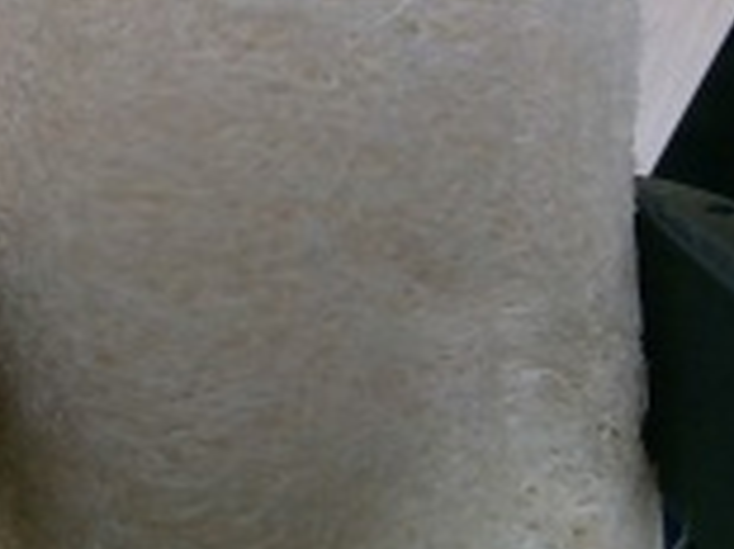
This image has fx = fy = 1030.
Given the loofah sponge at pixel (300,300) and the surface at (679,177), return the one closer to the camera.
the loofah sponge at pixel (300,300)
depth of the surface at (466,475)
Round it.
8 centimetres
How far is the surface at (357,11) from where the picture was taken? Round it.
8 centimetres
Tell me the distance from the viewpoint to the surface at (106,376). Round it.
8 centimetres
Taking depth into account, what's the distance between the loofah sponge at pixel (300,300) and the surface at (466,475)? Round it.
2 centimetres
